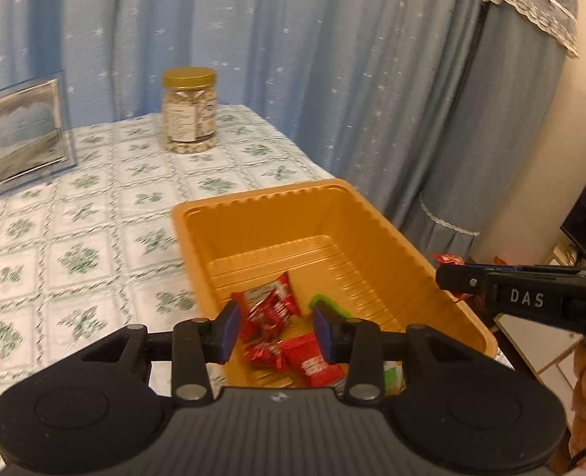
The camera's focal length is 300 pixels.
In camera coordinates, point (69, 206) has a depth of 0.324 m.
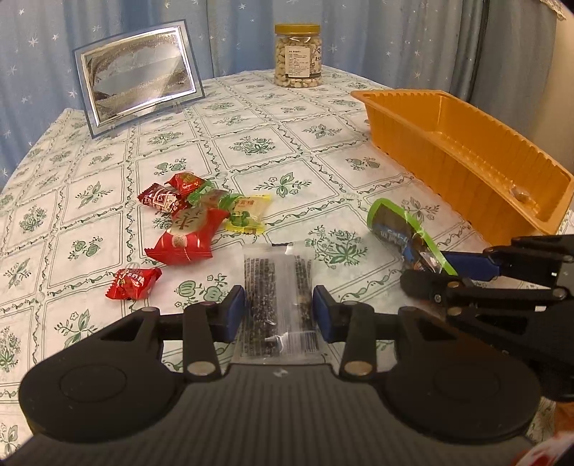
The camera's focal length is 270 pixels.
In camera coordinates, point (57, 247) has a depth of 0.198 m.
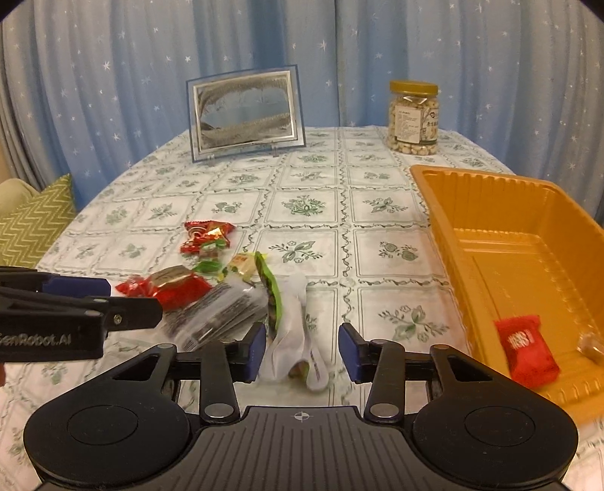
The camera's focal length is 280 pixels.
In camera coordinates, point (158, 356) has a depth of 0.079 m.
